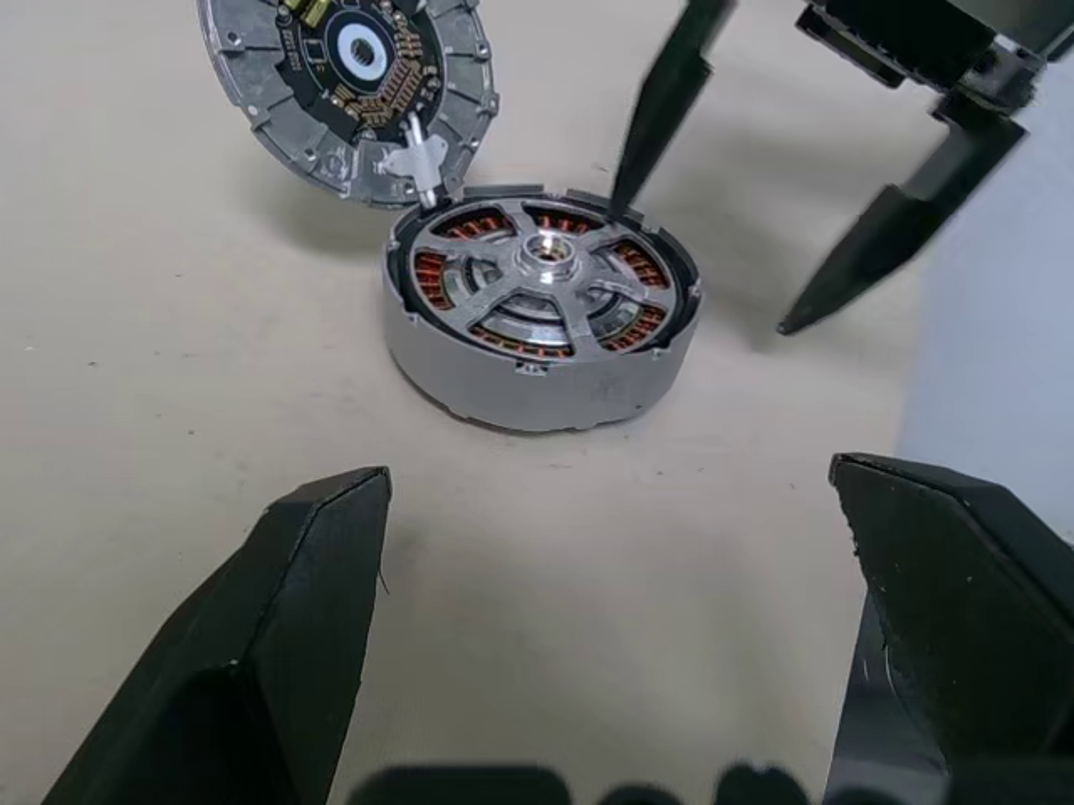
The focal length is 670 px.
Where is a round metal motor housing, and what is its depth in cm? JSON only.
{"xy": [542, 314], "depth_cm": 16.9}
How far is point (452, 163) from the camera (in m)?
0.19
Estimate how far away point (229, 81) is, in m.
0.16
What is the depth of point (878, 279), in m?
0.17
